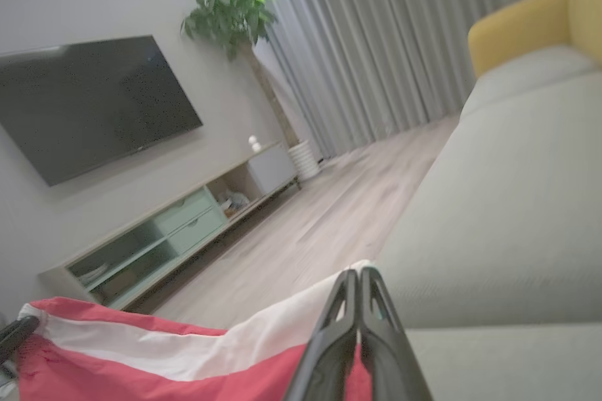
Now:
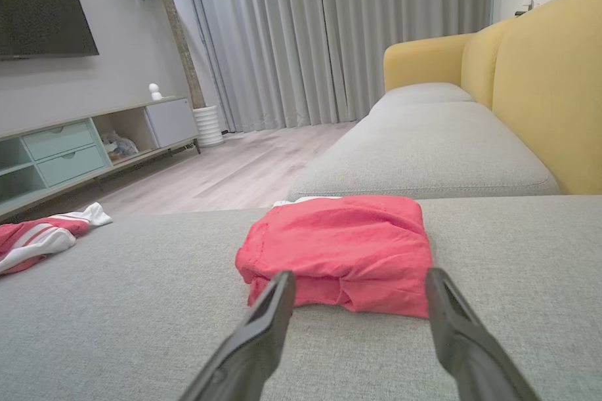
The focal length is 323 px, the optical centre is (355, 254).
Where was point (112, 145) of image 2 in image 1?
[227, 202]
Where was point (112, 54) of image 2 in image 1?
[214, 120]
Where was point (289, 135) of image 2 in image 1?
[380, 150]
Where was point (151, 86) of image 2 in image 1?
[251, 138]
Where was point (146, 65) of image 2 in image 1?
[243, 120]
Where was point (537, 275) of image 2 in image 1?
out of view
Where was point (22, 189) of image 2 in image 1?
[163, 259]
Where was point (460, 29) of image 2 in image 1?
out of view
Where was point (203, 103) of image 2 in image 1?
[296, 140]
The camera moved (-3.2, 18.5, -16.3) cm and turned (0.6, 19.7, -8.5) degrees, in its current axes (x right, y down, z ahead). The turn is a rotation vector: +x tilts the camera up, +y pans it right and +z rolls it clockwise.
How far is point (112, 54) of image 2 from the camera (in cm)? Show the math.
Same point in image 1: (214, 120)
Lens distortion: too large to triangulate
Depth by eye: about 246.8 cm
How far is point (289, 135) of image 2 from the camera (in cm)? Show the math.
Same point in image 1: (380, 150)
Lens distortion: small
Corrected for the turn = (380, 150) rotated by (-0.6, -19.7, 8.5) degrees = (283, 148)
Parallax in y = 148 - 135 = 13 px
Pixels from centre = 148 - 254 = -106 px
Depth = (focal length * move down - pixels from centre * move ahead) / parallax = (323 * 18.5 - (-106) * (-16.3)) / 13 = (5975.5 - 1727.8) / 13 = 4247.7 / 13 = 326.7 cm
